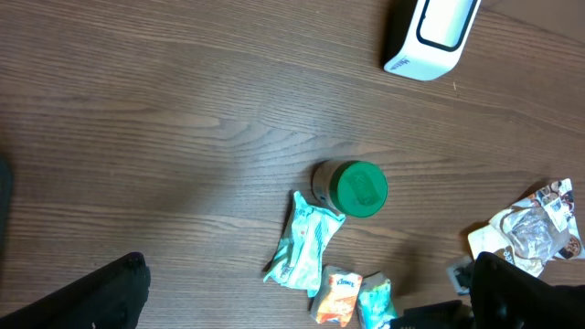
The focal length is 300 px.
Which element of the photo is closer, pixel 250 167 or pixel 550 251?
pixel 250 167

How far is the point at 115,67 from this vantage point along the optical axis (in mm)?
342

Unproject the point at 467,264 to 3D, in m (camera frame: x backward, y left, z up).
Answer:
(-0.350, -0.207, -0.118)

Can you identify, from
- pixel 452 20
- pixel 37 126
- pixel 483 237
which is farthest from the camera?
pixel 483 237

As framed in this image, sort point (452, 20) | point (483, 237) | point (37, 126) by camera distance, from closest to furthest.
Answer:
1. point (37, 126)
2. point (452, 20)
3. point (483, 237)

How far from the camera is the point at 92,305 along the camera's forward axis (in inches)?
2.70

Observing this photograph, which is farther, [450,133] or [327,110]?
[450,133]

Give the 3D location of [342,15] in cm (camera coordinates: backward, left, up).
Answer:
(-41.8, -6.9, 21.1)

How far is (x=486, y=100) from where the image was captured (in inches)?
19.44

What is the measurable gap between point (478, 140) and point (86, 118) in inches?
22.31

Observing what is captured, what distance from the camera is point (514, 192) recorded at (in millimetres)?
518

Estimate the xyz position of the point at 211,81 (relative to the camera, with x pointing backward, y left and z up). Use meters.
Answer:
(-0.372, 0.103, 0.105)

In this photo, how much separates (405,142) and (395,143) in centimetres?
1.8

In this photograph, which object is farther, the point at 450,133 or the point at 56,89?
the point at 450,133

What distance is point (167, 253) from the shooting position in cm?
36.3

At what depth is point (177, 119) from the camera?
362 mm

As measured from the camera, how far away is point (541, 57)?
52.5cm

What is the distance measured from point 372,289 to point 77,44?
0.48 meters

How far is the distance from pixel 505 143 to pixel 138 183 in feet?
1.89

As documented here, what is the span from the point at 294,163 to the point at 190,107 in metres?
0.15

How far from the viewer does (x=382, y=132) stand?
1.446ft

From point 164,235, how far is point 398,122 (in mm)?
361

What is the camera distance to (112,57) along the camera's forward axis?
0.34 metres
